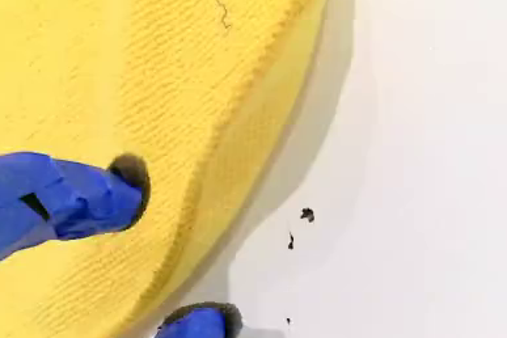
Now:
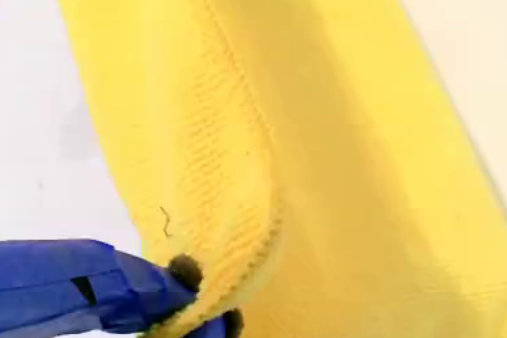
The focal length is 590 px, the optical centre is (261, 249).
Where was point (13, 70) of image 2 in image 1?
out of view
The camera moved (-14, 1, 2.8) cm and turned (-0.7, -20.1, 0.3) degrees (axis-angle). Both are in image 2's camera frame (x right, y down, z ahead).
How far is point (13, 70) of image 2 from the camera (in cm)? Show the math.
In image 1: out of view, so can't triangulate
Estimated depth ≈ 66.2 cm
